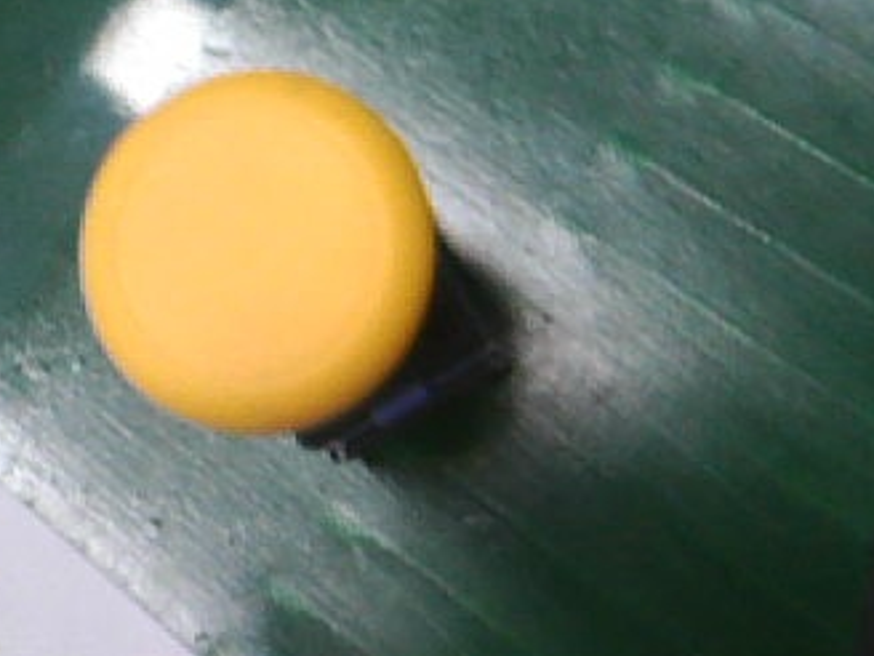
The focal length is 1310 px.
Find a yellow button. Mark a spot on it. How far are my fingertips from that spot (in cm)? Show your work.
Where the fingertips would meet: at (451, 642), depth ≈ 11.7 cm
Yellow button: at (257, 220), depth ≈ 12.9 cm
Ahead = object depth − fingertip depth = 12.9 − 11.7 = 1.2 cm
Right of the fingertips ≈ -1.9 cm
Down from the fingertips ≈ -3.8 cm
Straight-line distance = √(ahead² + right² + down²) = √(1.2² + (-1.9)² + (-3.8)²) = 4.4 cm
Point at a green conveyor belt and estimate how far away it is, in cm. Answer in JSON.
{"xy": [832, 286], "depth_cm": 20.3}
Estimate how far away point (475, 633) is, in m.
0.20
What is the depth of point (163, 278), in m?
0.13
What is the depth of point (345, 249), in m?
0.13
